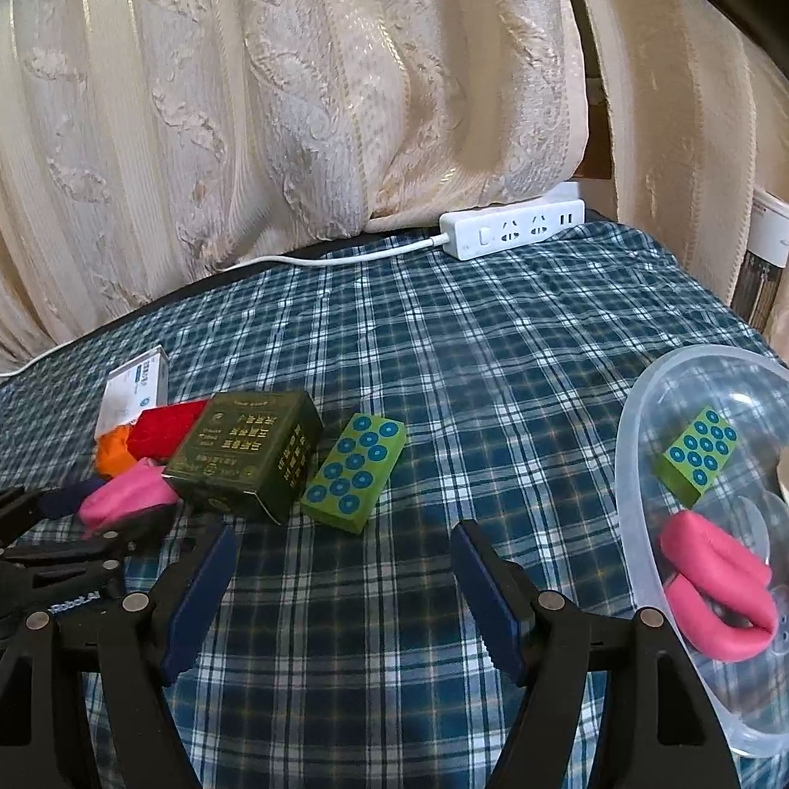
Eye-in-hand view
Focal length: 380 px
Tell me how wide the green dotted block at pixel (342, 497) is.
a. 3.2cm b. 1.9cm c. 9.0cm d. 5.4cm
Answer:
a
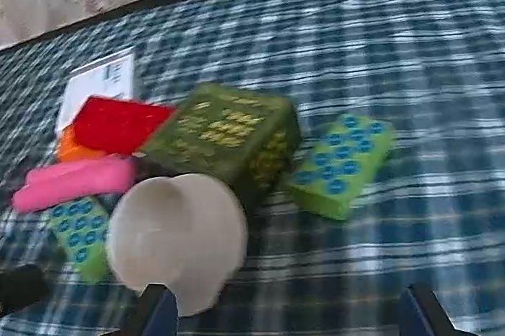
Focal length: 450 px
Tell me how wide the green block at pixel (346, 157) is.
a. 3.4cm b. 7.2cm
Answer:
a
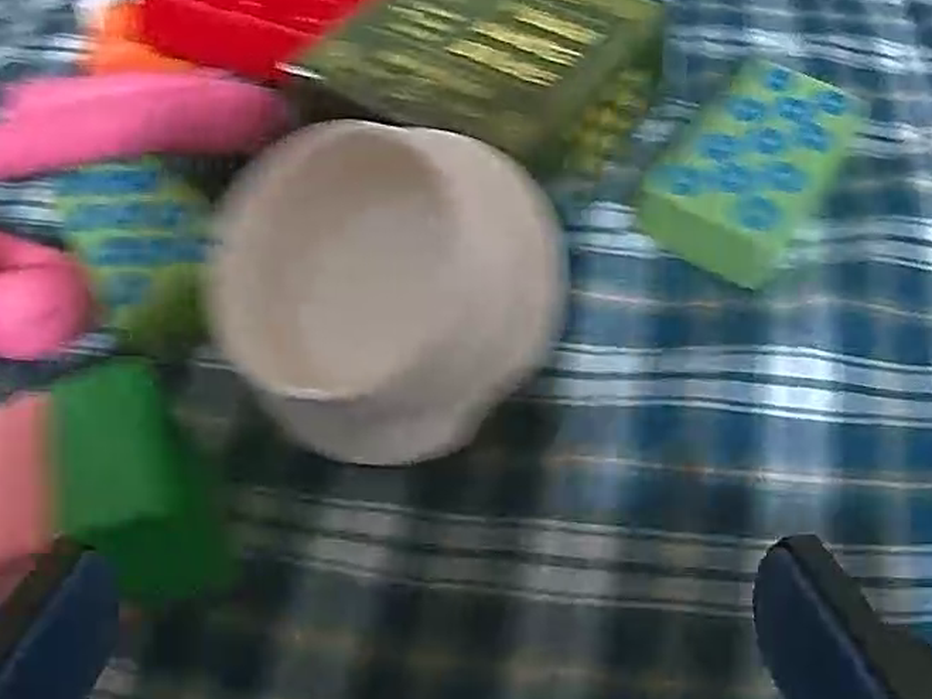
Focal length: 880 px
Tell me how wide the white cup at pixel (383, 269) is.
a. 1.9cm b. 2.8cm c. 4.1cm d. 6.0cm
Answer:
d
